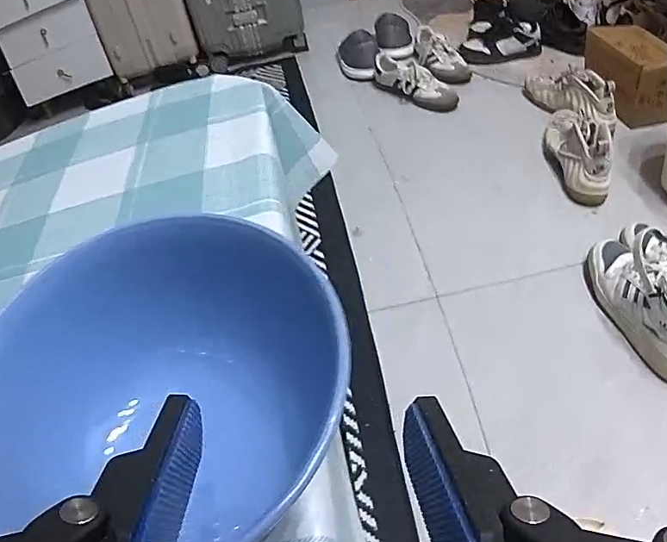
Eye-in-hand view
Range to the spot at [230, 24]? 1.70 metres
Range to the spot at [121, 362]? 0.28 metres
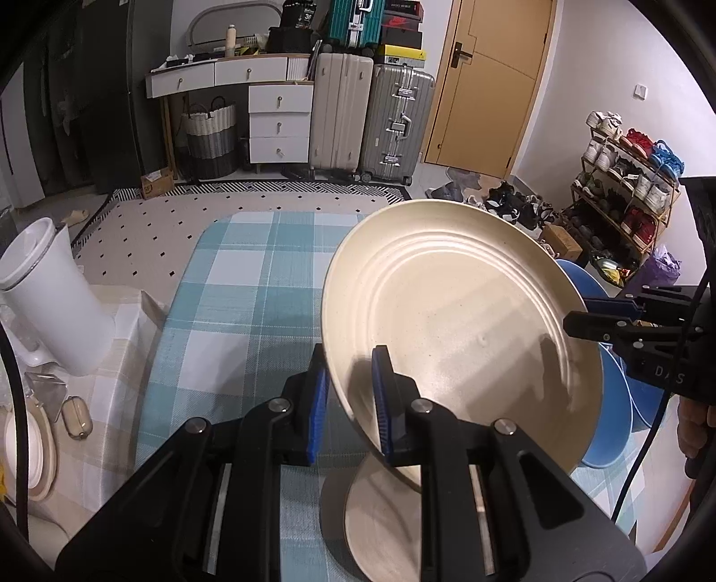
Range to the spot at [428, 254]? 0.19 metres
Range to the spot at [335, 80]? 1.36 metres
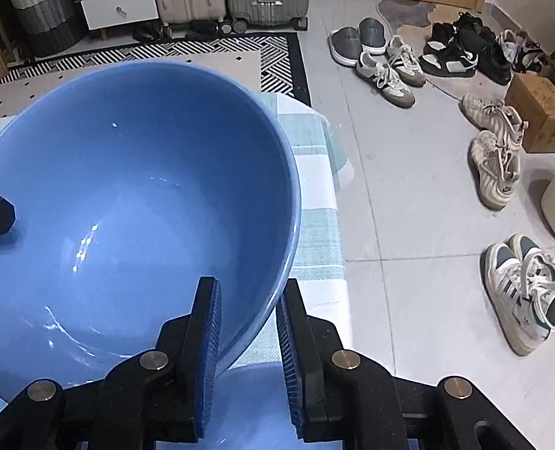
Range to the spot at [289, 84]? 1.36 metres
Range to the spot at [97, 47]? 1.60 metres
